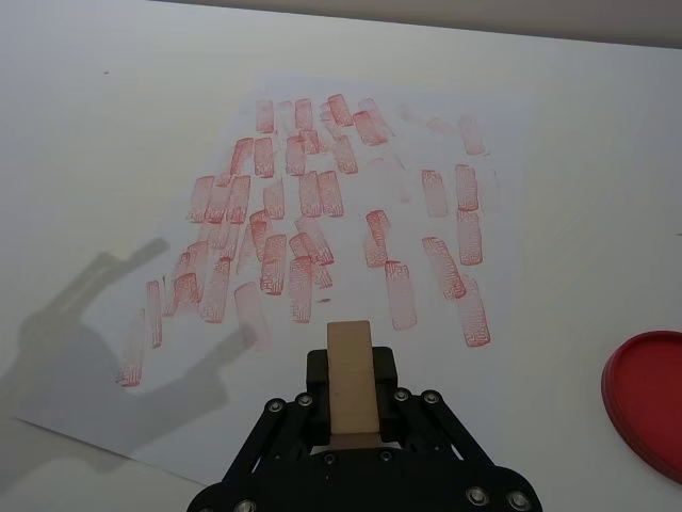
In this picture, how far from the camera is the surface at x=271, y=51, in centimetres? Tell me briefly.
About 33.5 centimetres from the camera.
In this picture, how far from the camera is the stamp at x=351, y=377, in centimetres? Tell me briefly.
About 16.0 centimetres from the camera.
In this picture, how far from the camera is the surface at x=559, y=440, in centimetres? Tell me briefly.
About 19.5 centimetres from the camera.
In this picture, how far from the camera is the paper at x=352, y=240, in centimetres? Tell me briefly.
About 24.9 centimetres from the camera.
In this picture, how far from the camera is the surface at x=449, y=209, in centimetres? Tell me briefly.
About 25.1 centimetres from the camera.
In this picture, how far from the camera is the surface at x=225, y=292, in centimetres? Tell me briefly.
About 24.1 centimetres from the camera.
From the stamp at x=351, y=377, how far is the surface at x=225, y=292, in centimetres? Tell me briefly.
roughly 11.0 centimetres
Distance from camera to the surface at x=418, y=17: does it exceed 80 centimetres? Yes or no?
No.
